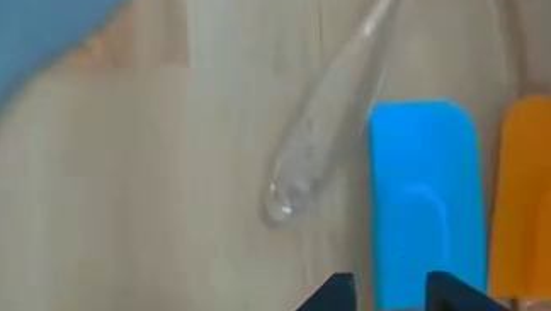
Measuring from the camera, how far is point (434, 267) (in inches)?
5.83

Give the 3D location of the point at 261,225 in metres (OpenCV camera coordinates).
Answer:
(-0.004, 0.020, 0.163)

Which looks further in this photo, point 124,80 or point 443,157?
point 124,80

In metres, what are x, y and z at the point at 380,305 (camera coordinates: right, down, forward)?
(0.029, 0.041, 0.148)

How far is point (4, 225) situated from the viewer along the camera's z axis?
17.1 cm

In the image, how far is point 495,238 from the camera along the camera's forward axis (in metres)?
0.149

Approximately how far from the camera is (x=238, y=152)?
169mm

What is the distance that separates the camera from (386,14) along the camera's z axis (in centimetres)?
17.4

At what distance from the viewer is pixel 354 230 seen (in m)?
0.159

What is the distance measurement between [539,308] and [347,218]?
0.061 m

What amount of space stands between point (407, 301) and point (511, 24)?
92mm

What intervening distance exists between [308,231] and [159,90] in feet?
0.205

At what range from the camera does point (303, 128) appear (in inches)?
6.63

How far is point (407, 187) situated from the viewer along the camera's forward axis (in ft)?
0.507

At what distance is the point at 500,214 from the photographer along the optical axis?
0.492 ft

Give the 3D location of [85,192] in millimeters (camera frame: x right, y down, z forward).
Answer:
(-55, 11, 171)

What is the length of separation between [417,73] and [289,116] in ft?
0.135

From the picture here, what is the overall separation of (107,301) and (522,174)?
0.408 feet

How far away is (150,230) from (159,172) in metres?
0.017

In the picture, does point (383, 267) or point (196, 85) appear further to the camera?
point (196, 85)
